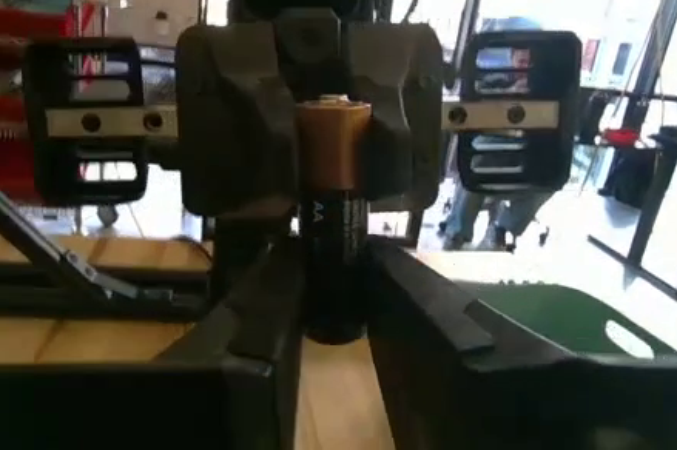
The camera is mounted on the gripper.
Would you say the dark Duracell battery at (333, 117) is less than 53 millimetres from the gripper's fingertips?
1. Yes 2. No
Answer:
1
